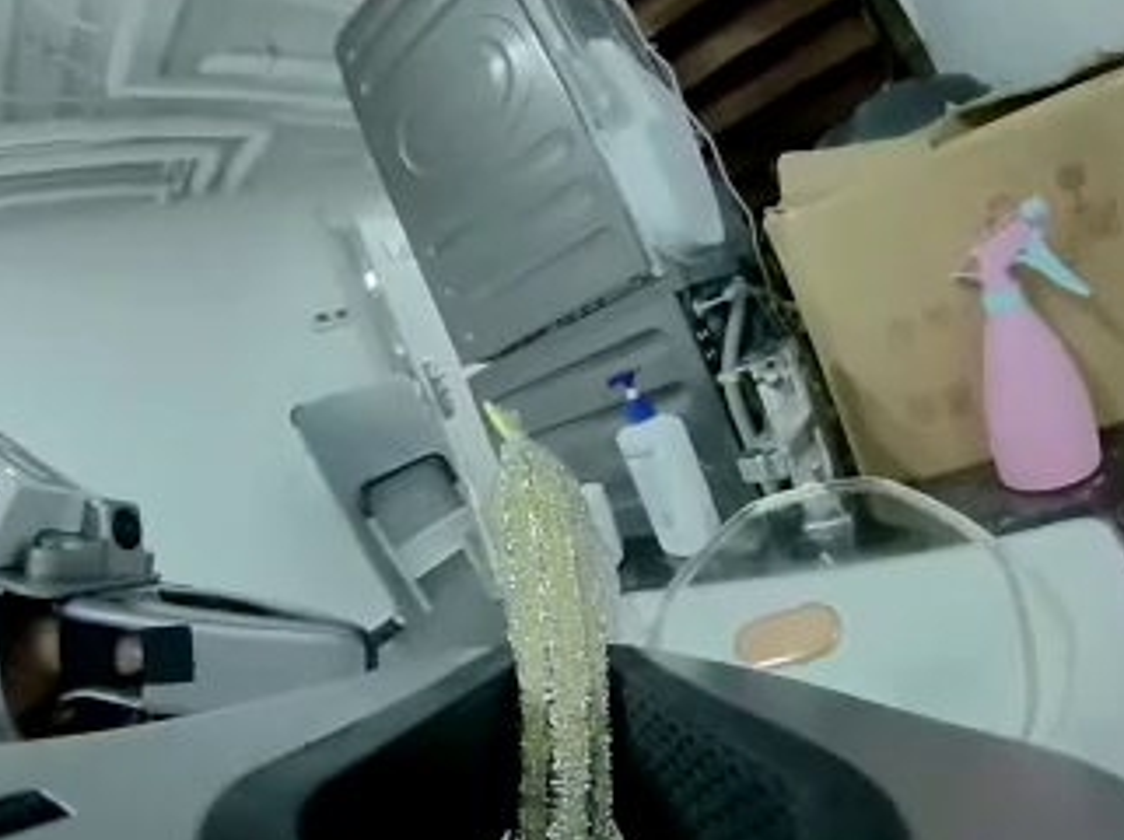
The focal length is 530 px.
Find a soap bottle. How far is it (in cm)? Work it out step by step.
Position in the image: (660, 446)
Endpoints: (625, 371), (698, 549)
Apparent size = √((698 − 625)² + (549 − 371)²) = 192 px
True size ≈ 19.6 cm
Depth = focal length × true size ÷ apparent size = 530 × 19.6 ÷ 192 = 54.1 cm
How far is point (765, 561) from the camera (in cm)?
46.0
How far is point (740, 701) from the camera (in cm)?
7.4
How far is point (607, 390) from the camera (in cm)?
92.7
